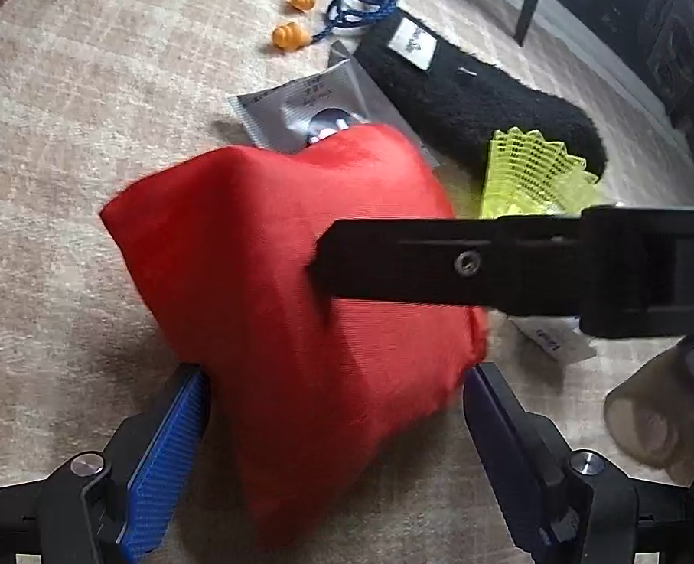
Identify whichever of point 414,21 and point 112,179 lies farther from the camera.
Farther: point 414,21
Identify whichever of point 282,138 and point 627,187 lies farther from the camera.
Farther: point 627,187
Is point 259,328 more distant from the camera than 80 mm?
yes
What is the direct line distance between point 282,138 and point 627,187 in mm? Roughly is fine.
Roughly 378 mm.
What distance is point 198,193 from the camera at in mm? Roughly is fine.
I'd estimate 108 mm.
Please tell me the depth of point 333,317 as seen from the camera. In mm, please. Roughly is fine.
Maybe 112 mm.
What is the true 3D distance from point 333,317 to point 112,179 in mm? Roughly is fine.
Around 92 mm.
